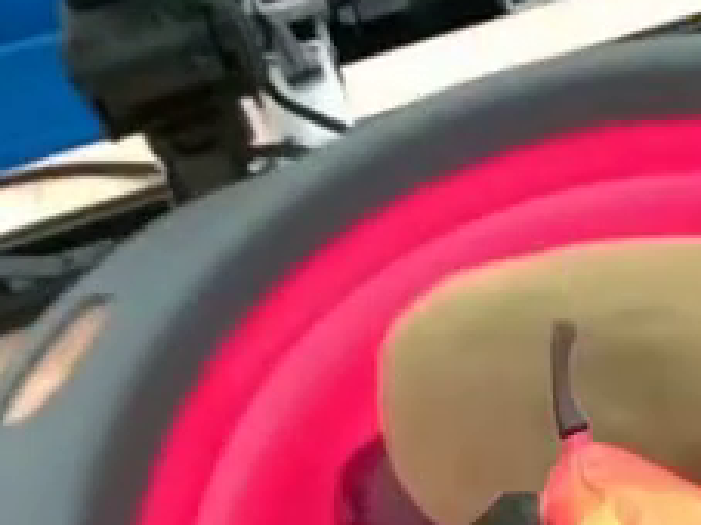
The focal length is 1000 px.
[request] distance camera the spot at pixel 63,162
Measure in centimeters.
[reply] Approx. 73.4 cm.
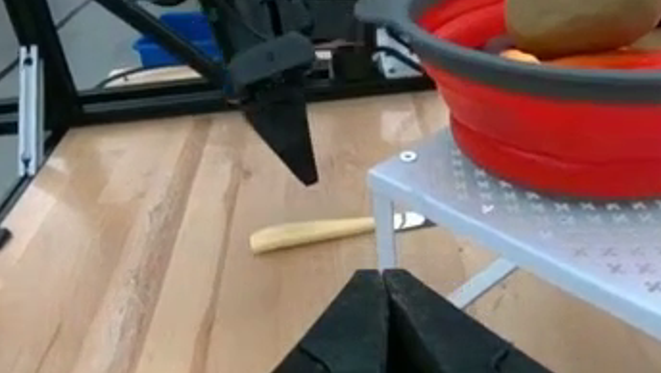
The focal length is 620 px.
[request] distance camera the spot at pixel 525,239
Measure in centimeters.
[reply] Approx. 27.5 cm.
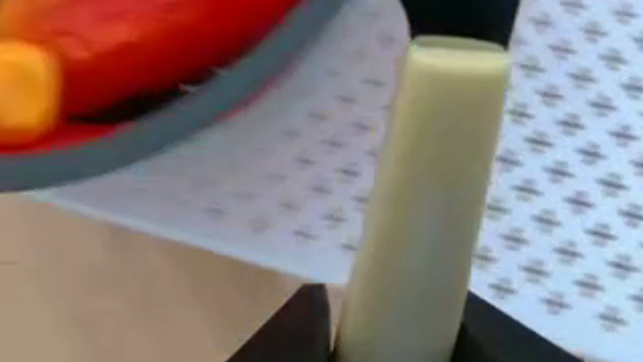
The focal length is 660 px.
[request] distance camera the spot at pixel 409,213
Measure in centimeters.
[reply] Approx. 8.3 cm.
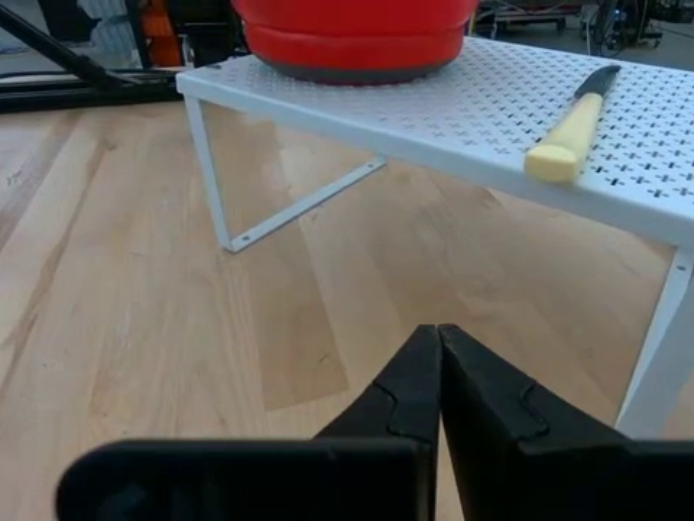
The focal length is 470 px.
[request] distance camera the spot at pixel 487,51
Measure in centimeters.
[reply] Approx. 34.8 cm.
